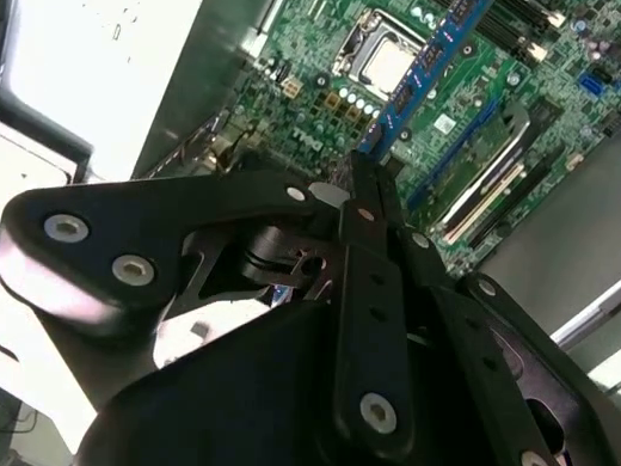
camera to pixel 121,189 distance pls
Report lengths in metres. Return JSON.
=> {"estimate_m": 0.091}
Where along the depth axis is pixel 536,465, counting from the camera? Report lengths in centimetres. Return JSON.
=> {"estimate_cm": 6.9}
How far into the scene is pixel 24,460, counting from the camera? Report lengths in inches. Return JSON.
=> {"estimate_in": 88.8}
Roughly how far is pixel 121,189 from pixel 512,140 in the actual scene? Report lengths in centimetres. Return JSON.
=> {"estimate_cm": 24.6}
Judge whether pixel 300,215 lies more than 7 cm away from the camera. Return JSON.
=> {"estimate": true}
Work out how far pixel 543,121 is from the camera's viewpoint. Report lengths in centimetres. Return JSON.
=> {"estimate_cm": 33.0}
